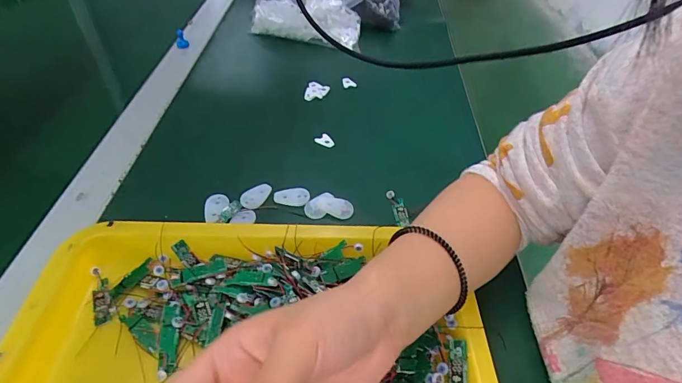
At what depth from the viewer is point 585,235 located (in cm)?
25.8

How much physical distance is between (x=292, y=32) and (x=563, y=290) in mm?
577

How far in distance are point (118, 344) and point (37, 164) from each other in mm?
554

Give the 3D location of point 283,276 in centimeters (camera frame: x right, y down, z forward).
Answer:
(-4.5, 6.6, 31.8)

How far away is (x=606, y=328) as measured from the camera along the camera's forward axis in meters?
0.244

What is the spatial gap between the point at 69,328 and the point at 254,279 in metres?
0.143

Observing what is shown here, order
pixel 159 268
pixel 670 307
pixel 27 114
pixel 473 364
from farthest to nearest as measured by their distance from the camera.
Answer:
pixel 27 114 > pixel 159 268 > pixel 473 364 > pixel 670 307

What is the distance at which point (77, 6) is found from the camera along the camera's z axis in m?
1.123

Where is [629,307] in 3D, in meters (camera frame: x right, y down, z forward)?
(0.162, 0.065, 0.228)

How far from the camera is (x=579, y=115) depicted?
0.254m

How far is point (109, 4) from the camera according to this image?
1.118 metres

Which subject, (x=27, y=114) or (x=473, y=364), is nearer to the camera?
(x=473, y=364)

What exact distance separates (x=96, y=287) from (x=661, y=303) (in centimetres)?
39.2

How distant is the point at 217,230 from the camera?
0.349 metres

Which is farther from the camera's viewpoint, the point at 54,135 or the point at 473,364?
the point at 54,135

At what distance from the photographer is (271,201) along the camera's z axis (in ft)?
1.386

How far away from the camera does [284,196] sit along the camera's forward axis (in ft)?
1.370

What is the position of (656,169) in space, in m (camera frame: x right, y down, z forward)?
(0.168, -0.012, 0.216)

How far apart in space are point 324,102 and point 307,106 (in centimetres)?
2.7

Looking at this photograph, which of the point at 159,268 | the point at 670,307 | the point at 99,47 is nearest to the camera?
the point at 670,307

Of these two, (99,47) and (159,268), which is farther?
(99,47)

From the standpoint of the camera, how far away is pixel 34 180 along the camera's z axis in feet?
2.318

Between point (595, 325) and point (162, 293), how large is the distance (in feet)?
1.015
